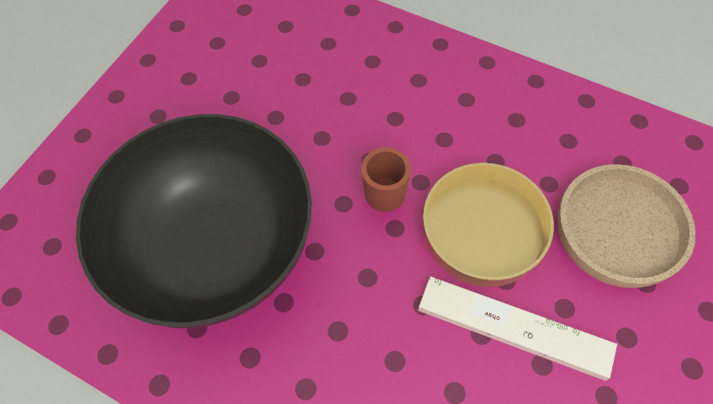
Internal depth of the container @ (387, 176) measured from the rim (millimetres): 41
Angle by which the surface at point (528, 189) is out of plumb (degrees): 5
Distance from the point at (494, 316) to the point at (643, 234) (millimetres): 148
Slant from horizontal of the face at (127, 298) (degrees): 63
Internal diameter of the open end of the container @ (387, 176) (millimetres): 32
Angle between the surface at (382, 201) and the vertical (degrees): 3
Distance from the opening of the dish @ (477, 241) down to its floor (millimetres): 20
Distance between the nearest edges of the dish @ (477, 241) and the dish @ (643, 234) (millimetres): 7
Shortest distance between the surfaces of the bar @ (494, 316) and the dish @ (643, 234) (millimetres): 46
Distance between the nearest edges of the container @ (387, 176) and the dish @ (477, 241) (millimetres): 18
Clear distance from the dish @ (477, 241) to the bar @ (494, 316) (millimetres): 8
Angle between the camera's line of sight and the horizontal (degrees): 63
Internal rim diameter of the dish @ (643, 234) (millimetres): 97
